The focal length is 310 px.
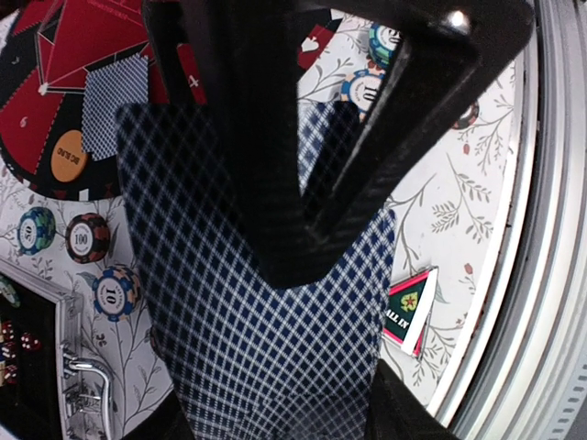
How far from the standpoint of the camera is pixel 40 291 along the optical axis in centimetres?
19.6

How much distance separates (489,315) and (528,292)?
3.7 centimetres

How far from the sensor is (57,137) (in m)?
0.238

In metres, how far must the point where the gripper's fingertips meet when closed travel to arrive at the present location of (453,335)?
0.156

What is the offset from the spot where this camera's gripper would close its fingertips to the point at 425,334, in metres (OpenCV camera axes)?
(0.092, 0.030, 0.099)

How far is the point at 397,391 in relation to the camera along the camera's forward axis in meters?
0.066

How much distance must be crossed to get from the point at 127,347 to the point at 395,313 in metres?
0.209

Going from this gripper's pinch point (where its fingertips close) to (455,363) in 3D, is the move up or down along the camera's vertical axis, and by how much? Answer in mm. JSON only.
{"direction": "down", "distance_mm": 62}

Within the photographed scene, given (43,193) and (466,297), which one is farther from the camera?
(43,193)

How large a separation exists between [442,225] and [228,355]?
18.3cm

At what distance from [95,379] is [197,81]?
273mm

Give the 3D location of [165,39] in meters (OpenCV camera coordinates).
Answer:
(-0.054, -0.075, 0.112)

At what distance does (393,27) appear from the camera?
0.042m

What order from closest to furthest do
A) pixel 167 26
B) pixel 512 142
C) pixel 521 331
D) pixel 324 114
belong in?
1. pixel 324 114
2. pixel 167 26
3. pixel 521 331
4. pixel 512 142

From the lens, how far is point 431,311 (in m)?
0.196

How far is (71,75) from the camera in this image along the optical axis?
244mm

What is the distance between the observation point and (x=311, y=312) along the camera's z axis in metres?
0.068

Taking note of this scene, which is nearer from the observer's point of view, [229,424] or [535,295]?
[229,424]

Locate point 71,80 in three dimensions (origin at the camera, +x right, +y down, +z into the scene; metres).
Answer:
(-0.223, -0.137, 0.243)

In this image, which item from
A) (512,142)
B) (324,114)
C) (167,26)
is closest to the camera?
(324,114)

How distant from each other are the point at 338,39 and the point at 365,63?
0.030m

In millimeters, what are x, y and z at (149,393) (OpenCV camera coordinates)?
(-117, 147, 212)

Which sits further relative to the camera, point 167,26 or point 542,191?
point 542,191

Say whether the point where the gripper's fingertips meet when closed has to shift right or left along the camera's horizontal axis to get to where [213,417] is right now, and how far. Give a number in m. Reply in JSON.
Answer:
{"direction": "left", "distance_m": 0.019}

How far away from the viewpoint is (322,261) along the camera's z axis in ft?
0.214

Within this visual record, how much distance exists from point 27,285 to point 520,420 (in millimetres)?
437

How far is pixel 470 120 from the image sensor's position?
0.654 ft
